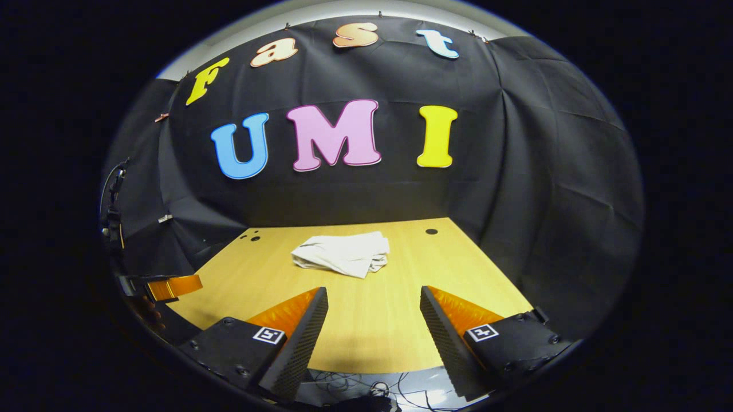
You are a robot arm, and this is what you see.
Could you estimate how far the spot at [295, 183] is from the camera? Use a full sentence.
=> As far as I can tell, the spot at [295, 183] is 75.0 cm from the camera.
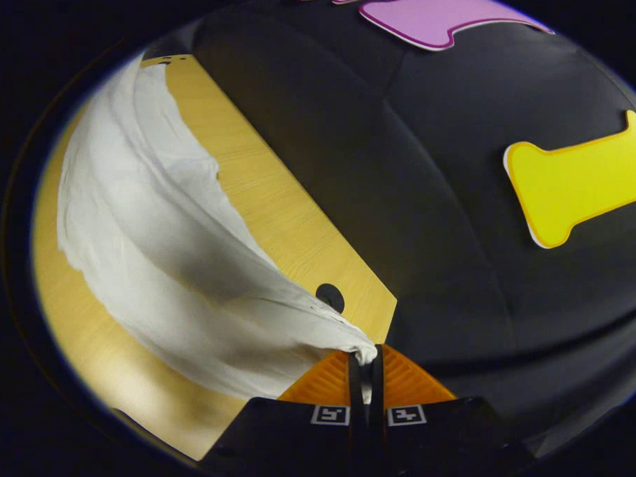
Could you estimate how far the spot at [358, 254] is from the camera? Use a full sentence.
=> As far as I can tell, the spot at [358, 254] is 41.8 cm from the camera.
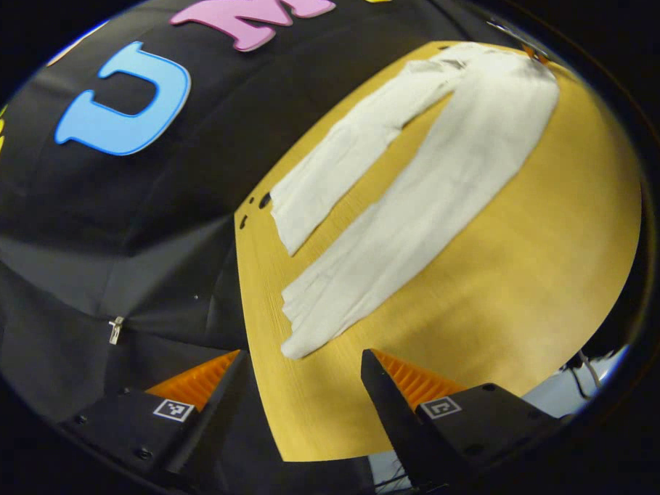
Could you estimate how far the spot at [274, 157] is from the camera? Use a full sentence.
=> As far as I can tell, the spot at [274, 157] is 62.7 cm from the camera.
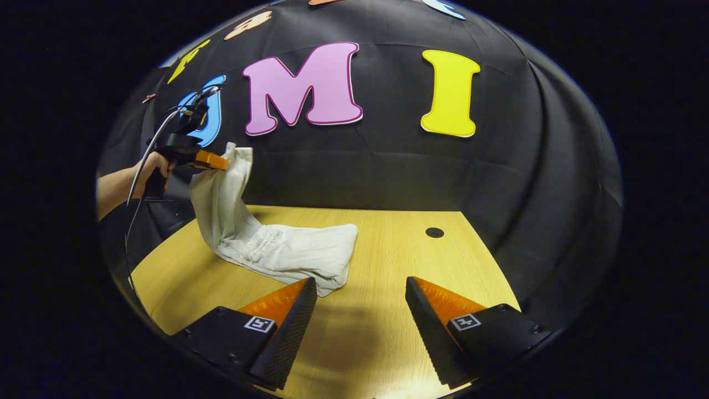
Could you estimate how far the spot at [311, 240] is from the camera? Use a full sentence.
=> As far as I can tell, the spot at [311, 240] is 43.4 cm from the camera.
